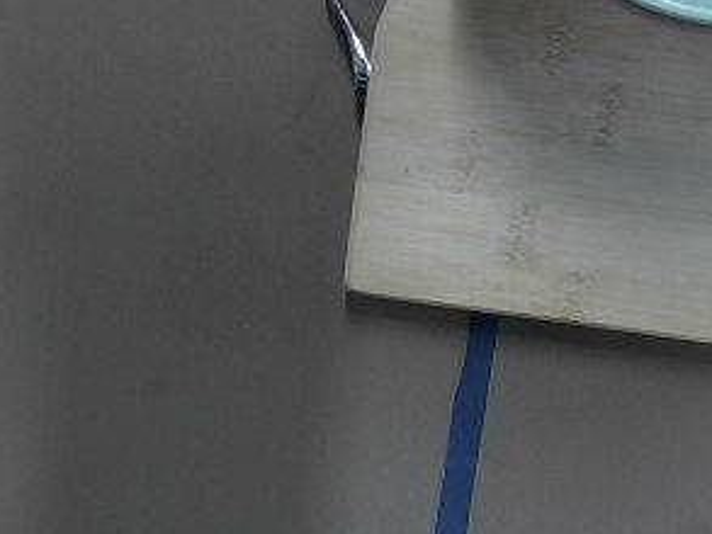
Taking depth into account, the spot at pixel (239,476) and the spot at pixel (193,333) are 46 millimetres apart.
The photo places the spot at pixel (569,256) at a depth of 333 millimetres.
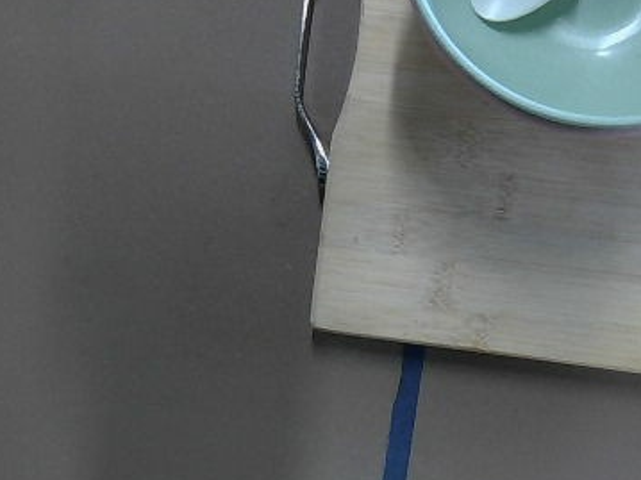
Taking depth into account, the spot at pixel (609,379) and the spot at pixel (268,6) are 209 millimetres apart.
The photo places the spot at pixel (11,225) at a depth of 360 millimetres.
